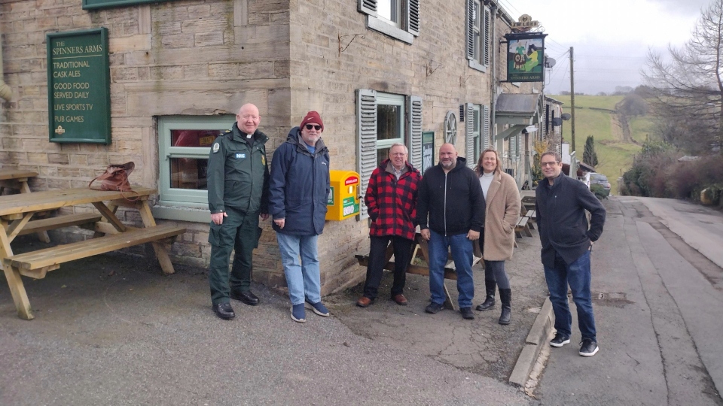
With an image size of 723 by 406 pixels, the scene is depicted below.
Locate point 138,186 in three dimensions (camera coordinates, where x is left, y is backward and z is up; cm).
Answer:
(249, -689, 18)

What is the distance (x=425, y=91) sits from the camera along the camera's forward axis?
34.4 ft

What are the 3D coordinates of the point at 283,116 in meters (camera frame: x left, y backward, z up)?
(0.78, -6.15, 0.87)

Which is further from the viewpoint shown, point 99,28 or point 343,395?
point 99,28

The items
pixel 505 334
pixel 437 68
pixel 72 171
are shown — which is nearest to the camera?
pixel 505 334

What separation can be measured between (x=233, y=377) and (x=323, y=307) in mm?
1685

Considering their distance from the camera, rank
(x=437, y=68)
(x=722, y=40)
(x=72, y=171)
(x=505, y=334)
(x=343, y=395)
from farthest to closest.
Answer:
1. (x=722, y=40)
2. (x=437, y=68)
3. (x=72, y=171)
4. (x=505, y=334)
5. (x=343, y=395)

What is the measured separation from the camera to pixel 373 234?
21.8 ft

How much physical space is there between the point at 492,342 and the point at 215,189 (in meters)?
2.97

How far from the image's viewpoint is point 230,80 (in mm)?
6363

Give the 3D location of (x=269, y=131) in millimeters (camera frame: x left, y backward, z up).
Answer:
(931, -6238, 718)

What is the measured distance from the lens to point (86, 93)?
7180 mm

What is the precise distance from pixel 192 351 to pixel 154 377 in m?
0.50

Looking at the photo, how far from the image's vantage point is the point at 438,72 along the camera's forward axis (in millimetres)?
11297

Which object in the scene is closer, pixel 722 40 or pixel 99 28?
pixel 99 28

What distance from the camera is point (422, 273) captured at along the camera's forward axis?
714cm

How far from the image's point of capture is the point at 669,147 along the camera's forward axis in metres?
48.6

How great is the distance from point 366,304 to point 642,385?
278cm

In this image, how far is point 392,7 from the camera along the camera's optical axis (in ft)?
30.4

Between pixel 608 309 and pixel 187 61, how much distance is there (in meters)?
6.00

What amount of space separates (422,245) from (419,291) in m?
0.94

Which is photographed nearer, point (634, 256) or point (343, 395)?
point (343, 395)

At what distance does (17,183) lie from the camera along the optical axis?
25.0ft
